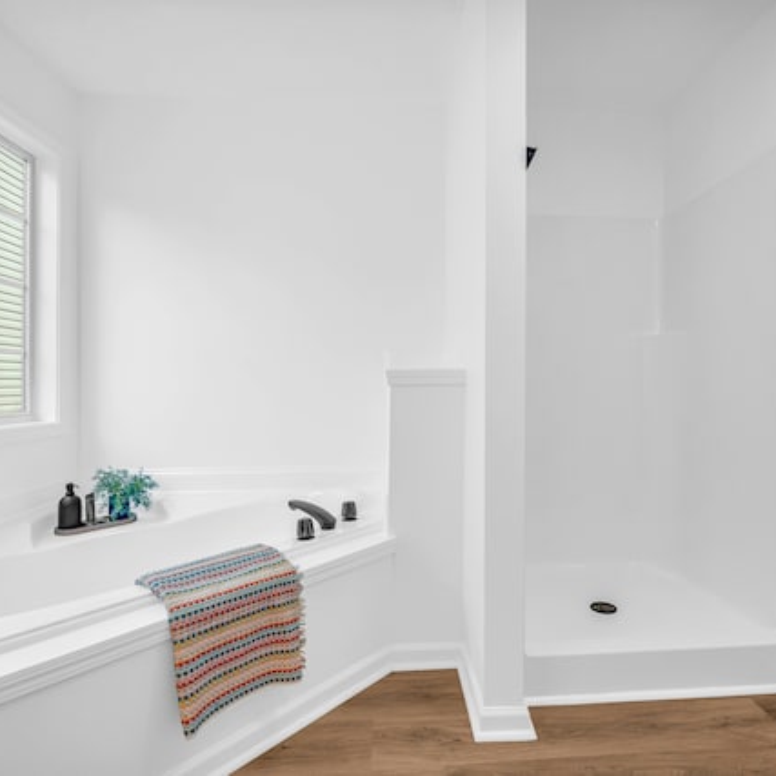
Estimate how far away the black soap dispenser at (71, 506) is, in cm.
209.8
